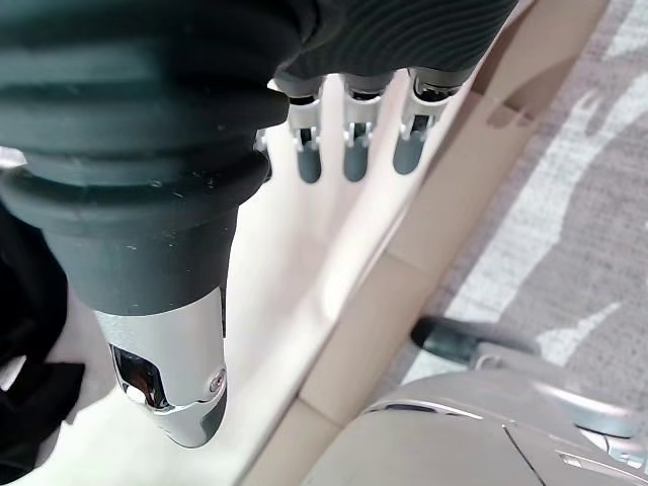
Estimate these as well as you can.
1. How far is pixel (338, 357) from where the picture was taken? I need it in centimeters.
around 38.9 centimeters
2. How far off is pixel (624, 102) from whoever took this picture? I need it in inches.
around 22.7 inches
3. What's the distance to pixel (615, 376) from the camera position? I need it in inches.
around 19.9 inches
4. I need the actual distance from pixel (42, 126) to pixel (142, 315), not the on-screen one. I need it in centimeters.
around 3.5 centimeters
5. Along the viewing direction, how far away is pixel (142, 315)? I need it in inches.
around 2.4 inches
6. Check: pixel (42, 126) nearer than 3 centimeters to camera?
no
